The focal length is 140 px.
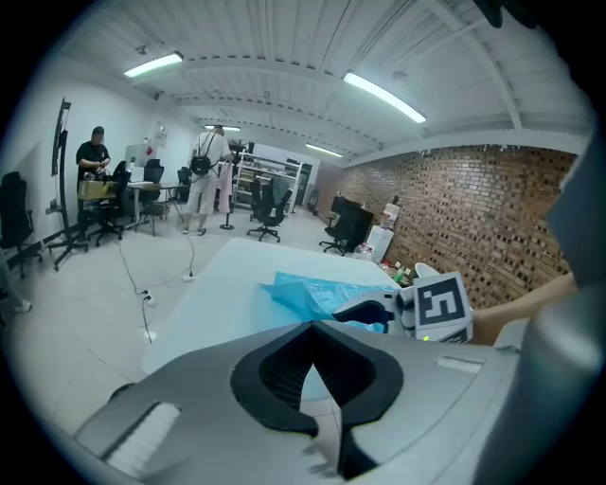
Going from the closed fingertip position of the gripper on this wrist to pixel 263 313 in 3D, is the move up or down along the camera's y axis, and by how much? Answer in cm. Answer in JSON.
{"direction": "down", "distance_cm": 11.1}

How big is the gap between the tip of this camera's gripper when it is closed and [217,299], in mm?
305

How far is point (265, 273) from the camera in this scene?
46.1 centimetres

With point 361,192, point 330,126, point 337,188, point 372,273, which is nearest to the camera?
point 372,273

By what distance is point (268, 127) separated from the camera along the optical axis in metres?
3.861

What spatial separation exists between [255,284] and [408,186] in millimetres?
2848

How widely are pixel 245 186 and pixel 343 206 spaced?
327.7 centimetres

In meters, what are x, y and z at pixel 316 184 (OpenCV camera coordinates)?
(0.423, -2.285, 5.206)

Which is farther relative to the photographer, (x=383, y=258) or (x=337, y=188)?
(x=337, y=188)

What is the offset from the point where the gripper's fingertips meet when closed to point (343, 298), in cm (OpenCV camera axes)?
(10.9, 11.8, 31.3)

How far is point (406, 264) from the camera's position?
197.7 centimetres

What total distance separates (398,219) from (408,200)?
1.251ft

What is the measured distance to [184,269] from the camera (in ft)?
4.276

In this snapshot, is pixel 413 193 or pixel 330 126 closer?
pixel 413 193

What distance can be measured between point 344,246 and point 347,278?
2615mm

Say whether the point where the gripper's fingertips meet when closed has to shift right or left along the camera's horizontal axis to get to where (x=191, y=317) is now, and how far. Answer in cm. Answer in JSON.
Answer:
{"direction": "left", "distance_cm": 24.8}

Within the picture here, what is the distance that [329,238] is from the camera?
12.369ft

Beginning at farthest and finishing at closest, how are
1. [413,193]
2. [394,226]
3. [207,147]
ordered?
[394,226] → [413,193] → [207,147]

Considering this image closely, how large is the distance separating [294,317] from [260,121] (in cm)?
508.5

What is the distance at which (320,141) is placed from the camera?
407.1 centimetres

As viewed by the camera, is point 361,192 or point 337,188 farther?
point 337,188

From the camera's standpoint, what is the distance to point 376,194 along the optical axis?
3005 mm

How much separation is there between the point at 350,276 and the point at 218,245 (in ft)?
6.662

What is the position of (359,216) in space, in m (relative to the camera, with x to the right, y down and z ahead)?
(1.106, -0.571, 2.818)

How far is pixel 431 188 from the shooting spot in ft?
5.461

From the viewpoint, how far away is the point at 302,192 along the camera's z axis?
5354 millimetres

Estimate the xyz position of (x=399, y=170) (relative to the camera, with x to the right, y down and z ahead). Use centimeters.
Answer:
(185.1, -145.2, 236.4)
